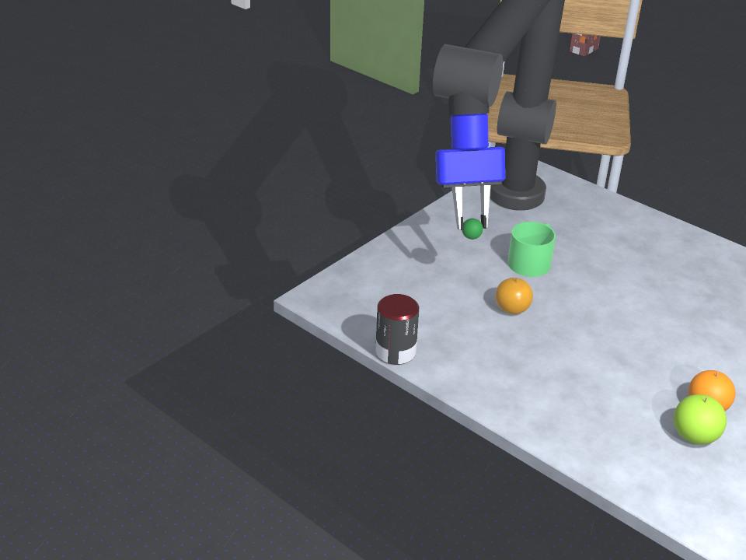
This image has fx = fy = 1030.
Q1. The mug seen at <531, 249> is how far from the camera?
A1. approx. 2.0 m

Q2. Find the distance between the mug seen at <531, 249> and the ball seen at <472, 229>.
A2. approx. 0.2 m

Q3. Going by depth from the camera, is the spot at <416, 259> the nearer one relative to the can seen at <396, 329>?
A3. no

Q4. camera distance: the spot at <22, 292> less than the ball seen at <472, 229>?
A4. no

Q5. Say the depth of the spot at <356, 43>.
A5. approx. 4.3 m

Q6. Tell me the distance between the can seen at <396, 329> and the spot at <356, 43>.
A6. approx. 2.7 m

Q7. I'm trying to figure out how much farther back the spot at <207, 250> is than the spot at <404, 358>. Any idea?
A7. approx. 1.4 m

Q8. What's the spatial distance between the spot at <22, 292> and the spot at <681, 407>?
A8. approx. 2.1 m

